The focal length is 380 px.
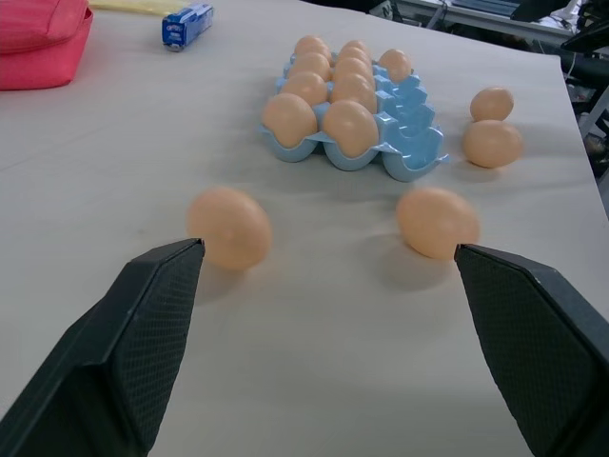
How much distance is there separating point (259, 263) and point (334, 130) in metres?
0.121

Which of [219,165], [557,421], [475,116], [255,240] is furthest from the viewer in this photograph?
[475,116]

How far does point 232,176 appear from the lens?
268mm

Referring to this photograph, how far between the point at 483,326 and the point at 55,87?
16.15 inches

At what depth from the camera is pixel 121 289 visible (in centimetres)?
6.9

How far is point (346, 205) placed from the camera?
255mm

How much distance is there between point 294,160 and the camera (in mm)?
289

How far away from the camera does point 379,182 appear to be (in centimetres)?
28.3

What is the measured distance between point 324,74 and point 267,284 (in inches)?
8.97

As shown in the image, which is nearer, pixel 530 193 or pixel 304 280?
pixel 304 280

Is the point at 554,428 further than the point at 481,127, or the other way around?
the point at 481,127

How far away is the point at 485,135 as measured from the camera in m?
0.305

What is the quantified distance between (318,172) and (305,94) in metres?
0.063

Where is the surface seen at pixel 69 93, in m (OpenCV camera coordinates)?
(-0.217, -0.127, 0.343)

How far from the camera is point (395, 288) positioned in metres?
0.198

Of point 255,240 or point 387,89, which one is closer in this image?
point 255,240

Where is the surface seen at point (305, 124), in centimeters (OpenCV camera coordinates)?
(0.2, -7.7, 27.1)

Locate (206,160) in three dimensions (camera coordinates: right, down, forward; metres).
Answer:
(-0.072, -0.052, 0.280)

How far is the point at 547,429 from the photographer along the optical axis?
65mm

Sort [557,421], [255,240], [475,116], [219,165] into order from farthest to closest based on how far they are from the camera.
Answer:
[475,116] > [219,165] > [255,240] > [557,421]

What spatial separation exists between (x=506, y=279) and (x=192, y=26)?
0.515 m

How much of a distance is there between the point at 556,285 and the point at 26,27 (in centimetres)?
43.7

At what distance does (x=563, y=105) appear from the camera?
18.60 inches
